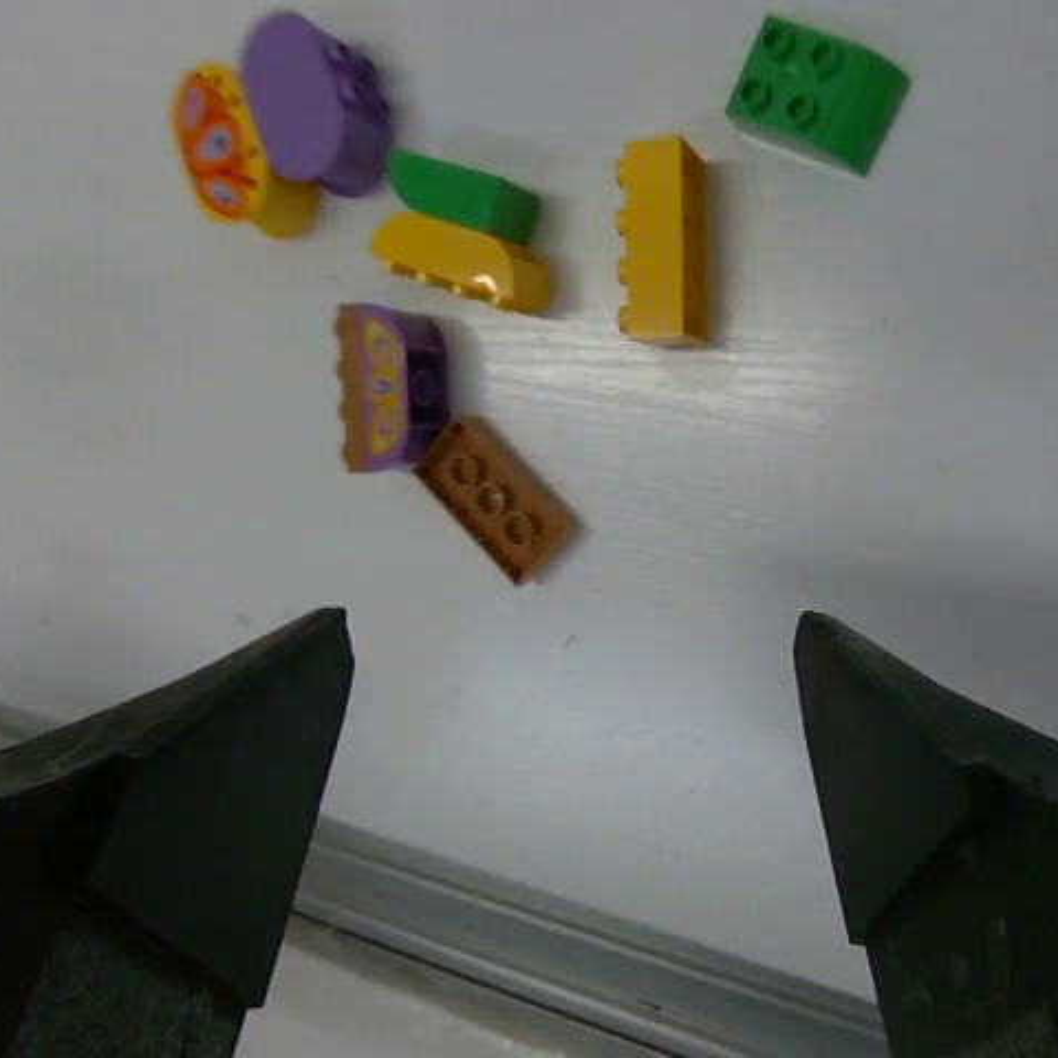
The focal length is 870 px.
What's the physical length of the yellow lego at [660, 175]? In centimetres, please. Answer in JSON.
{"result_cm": 6.6}
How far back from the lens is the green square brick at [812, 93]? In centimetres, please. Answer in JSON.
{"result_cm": 26.8}
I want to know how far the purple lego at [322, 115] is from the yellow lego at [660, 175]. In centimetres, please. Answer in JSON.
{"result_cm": 13.4}
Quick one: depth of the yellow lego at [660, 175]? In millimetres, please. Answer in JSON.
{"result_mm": 277}
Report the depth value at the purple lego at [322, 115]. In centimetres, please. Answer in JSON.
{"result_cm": 31.6}
